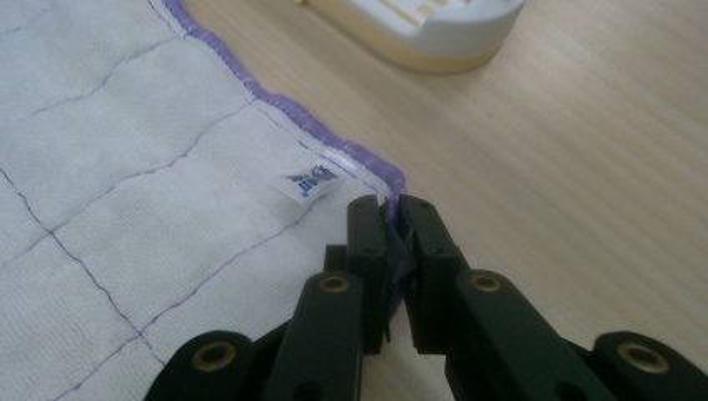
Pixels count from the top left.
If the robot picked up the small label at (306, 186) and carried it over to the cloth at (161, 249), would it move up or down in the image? Down.
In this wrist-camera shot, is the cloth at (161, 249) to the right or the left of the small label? Left.
